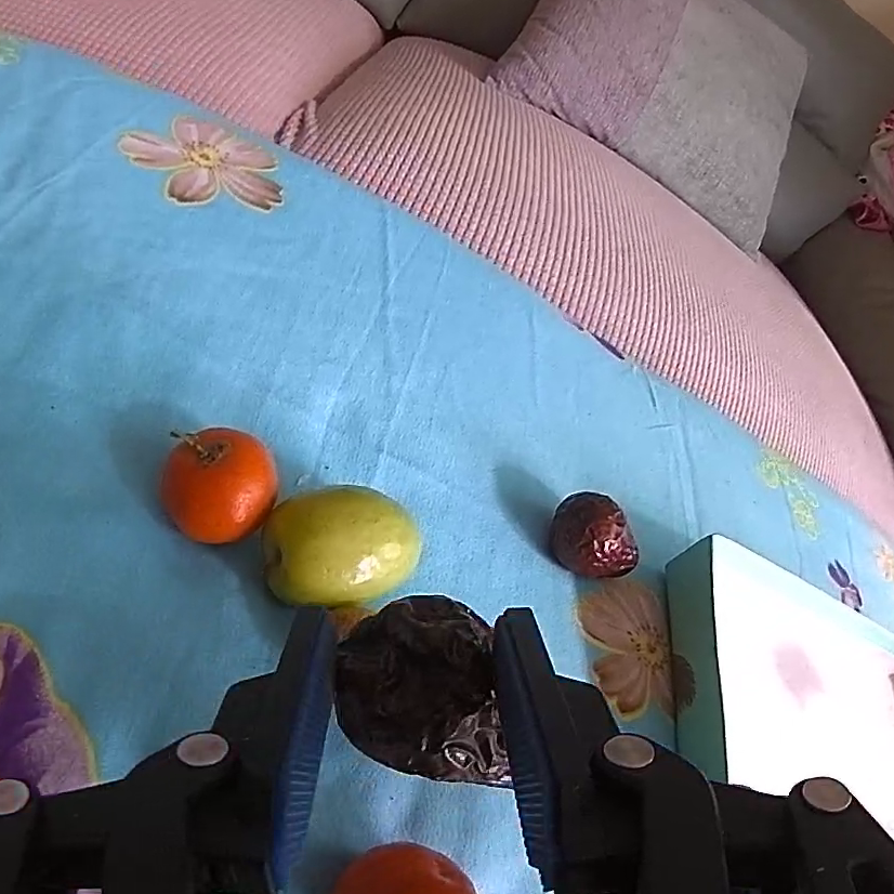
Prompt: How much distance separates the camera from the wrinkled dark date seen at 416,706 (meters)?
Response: 0.113

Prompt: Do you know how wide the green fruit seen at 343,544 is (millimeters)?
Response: 49

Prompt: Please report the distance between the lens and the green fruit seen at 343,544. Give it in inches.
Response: 7.5

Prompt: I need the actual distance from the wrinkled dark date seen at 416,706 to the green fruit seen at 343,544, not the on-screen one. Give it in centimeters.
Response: 8.1

